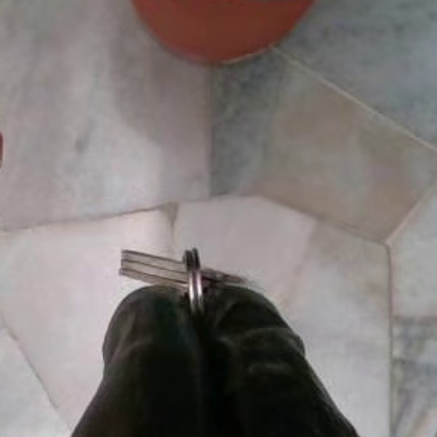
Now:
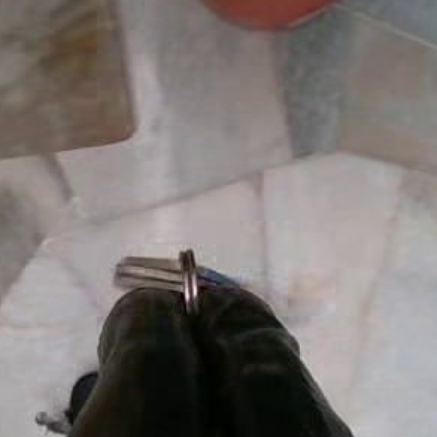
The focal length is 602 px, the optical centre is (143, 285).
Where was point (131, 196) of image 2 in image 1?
[47, 208]
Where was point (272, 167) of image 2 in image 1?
[188, 201]
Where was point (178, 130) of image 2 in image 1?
[101, 150]
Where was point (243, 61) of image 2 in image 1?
[175, 92]
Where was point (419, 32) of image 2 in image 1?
[351, 88]
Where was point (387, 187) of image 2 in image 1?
[297, 236]
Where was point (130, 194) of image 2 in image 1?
[46, 207]
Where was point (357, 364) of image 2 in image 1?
hidden
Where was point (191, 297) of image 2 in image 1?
on the gripper
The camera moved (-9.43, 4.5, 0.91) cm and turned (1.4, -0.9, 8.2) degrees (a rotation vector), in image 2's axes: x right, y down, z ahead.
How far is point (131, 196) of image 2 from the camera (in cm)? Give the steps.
In image 1: (47, 208)
Lens distortion: small
Without the rotation = (47, 208) rotated by (-1.4, 0.9, -8.2) degrees = (48, 237)
Parallax in x = 48 - 131 = -83 px
Pixels from centre = 48 - 143 = -95 px
Depth = (focal length · move right - pixels from centre · move ahead) / parallax = (602 · (-9.43) - (-95) · 0.91) / (-83) = (-5676.86 - (-86.45)) / (-83) = -5590.41 / (-83) = 67.4 cm
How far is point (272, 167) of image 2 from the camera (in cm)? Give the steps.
In image 1: (188, 201)
Lens distortion: small
Without the rotation = (188, 201) rotated by (-1.4, 0.9, -8.2) degrees = (186, 210)
Parallax in x = 186 - 272 = -86 px
Pixels from centre = 186 - 143 = 43 px
Depth = (focal length · move right - pixels from centre · move ahead) / parallax = (602 · (-9.43) - 43 · 0.91) / (-86) = (-5676.86 - 39.13) / (-86) = -5715.99 / (-86) = 66.5 cm
